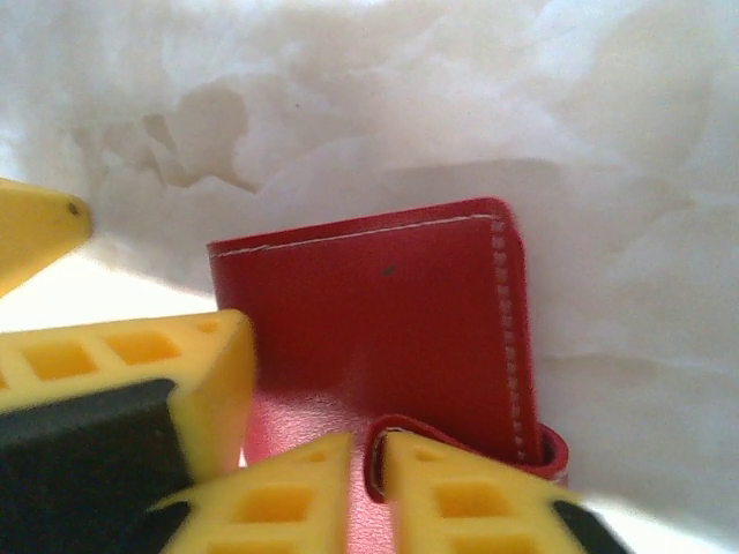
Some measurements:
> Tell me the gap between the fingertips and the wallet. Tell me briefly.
The distance separating the wallet from the fingertips is 29mm.
